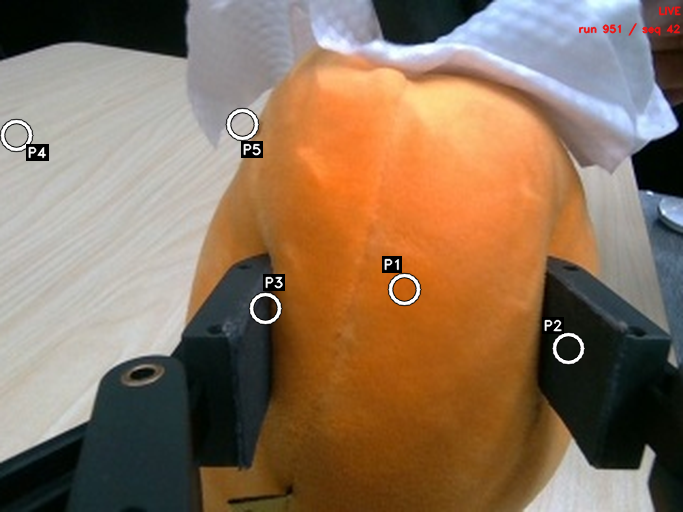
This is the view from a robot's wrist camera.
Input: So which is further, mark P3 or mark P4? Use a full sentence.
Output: Comparing mark P3 with mark P4, the object at greater depth is mark P4.
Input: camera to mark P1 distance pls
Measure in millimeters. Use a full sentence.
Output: In camera coordinates, mark P1 has a depth of 74 millimetres.
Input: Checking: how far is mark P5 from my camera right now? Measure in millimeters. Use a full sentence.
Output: Mark P5 has a depth from the camera of 378 millimetres.
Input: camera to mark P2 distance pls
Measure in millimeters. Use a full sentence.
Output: Relative to the camera, mark P2 sits at a depth of 77 millimetres.
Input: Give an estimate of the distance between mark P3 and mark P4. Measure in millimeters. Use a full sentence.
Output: The segment joining mark P3 and mark P4 has a length of 373 millimetres.
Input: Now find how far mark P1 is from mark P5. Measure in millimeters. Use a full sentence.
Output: As the crow flies, mark P5 to mark P1 is 336 millimetres.
